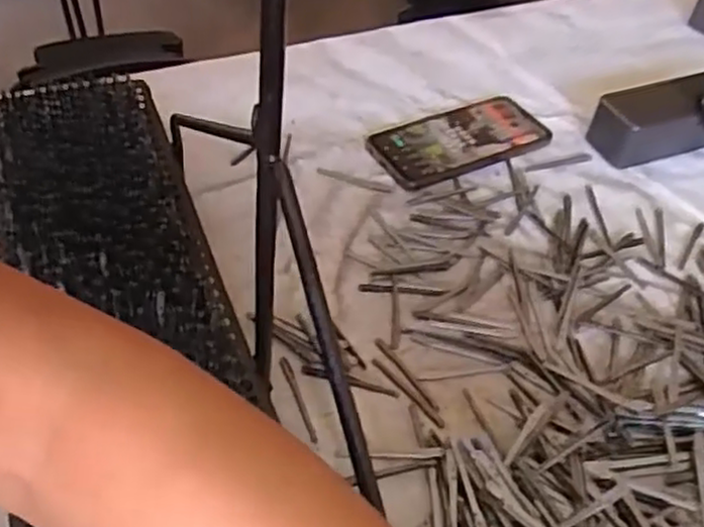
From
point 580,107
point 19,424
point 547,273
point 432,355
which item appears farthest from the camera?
point 580,107

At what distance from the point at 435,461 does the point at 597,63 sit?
0.521 meters

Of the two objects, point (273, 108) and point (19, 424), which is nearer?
point (19, 424)

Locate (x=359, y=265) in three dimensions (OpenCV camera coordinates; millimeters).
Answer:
(5, 1, 566)

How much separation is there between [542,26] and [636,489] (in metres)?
0.561

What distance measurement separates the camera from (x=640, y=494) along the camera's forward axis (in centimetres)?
45.5

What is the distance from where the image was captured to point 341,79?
2.404ft

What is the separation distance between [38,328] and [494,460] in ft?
1.009

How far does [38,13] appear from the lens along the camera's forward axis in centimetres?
192.7

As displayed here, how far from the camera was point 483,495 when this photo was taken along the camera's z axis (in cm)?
43.3

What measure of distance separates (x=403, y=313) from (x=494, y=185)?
17.5cm

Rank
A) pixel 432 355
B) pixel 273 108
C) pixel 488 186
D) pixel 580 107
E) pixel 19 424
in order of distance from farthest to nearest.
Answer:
pixel 580 107 → pixel 488 186 → pixel 432 355 → pixel 273 108 → pixel 19 424

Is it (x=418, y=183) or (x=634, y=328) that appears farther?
(x=418, y=183)

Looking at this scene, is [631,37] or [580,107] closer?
[580,107]

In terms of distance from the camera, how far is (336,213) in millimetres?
605

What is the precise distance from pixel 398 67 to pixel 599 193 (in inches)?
9.62

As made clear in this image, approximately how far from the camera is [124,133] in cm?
51.5

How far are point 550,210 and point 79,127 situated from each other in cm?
38.6

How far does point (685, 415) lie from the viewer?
1.636 ft

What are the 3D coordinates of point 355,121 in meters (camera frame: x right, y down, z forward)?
(0.002, -0.132, 0.686)

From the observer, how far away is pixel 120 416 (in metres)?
0.217

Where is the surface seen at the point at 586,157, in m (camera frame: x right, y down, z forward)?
(0.212, -0.096, 0.684)

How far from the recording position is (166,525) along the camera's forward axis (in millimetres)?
212
